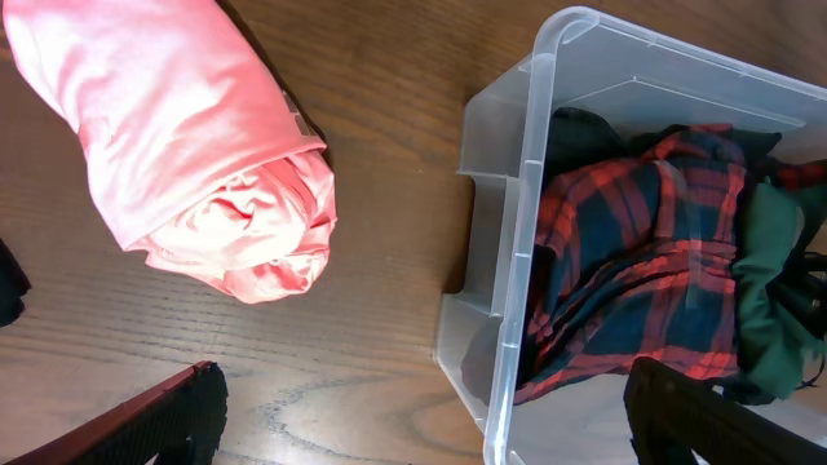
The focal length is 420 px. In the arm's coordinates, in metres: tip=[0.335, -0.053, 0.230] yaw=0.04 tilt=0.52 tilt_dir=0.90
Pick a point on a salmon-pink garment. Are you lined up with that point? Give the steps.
Salmon-pink garment: at (211, 176)
Spot straight below the gripper: (309, 260)
Gap right in the image ~ -0.060 m
Gap up in the image ~ 0.055 m
Image right, in the arm's axes = (cos(yaw), sin(yaw)) = (cos(0.04), sin(0.04)) = (0.999, 0.040)
Image up, in the arm's axes = (-sin(yaw), cos(yaw)) = (-0.040, 0.999)
Move = gap right * image right + gap up * image up = -0.060 * (0.999, 0.040) + 0.055 * (-0.040, 0.999) = (-0.062, 0.053) m
Goal = tip + move = (0.335, -0.053) + (-0.062, 0.053) = (0.273, 0.000) m
Length of the move = sqrt((-0.062)**2 + 0.053**2) = 0.082 m
Lined up (within 0.02 m)? 0.082 >= 0.02, so no
